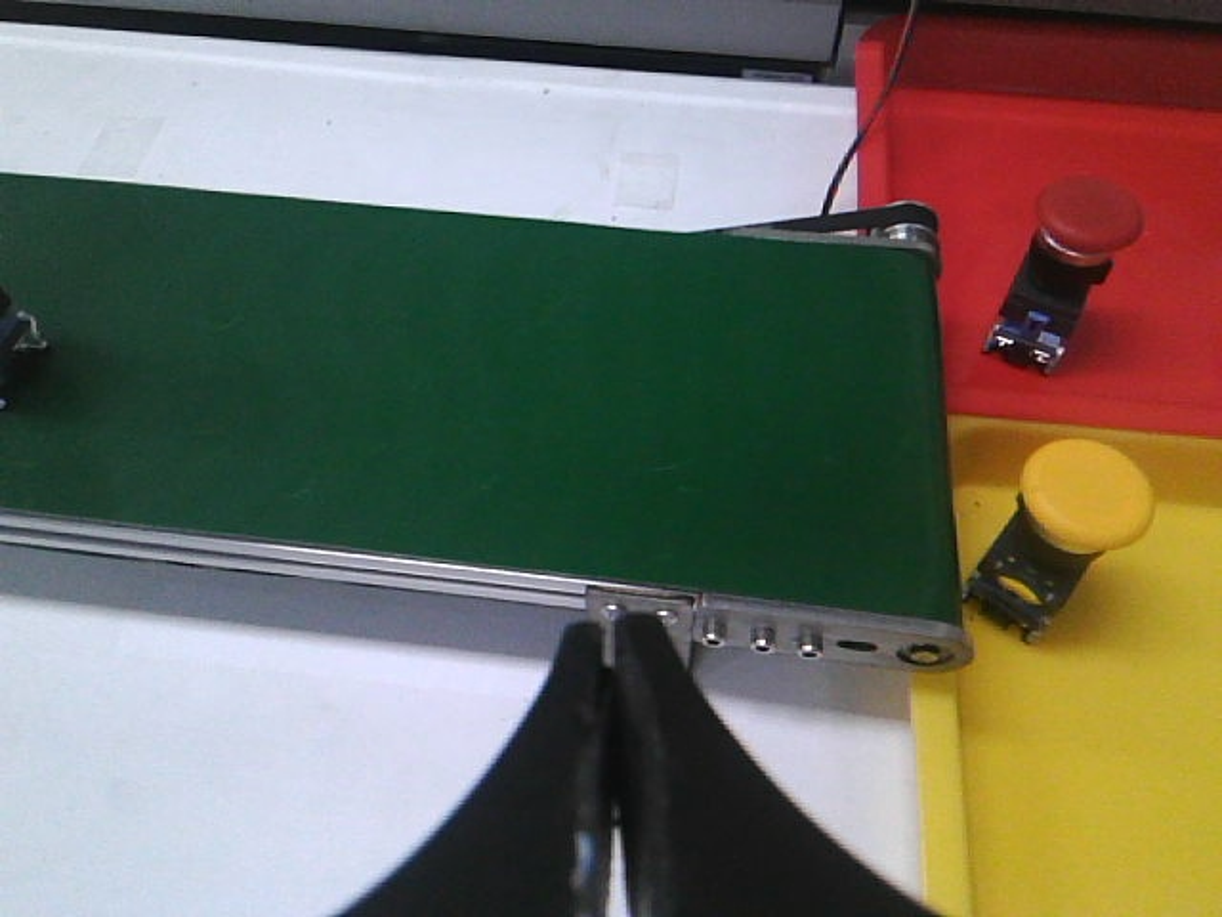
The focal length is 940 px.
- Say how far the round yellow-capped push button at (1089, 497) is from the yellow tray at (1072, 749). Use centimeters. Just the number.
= 9.3
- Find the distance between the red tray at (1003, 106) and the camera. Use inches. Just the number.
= 19.8
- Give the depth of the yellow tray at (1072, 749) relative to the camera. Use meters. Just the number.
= 0.319
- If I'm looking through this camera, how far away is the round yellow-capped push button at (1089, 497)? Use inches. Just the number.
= 11.3
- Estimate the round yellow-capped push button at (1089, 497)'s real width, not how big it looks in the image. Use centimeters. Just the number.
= 3.8
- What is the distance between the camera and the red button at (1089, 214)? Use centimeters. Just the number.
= 35.1
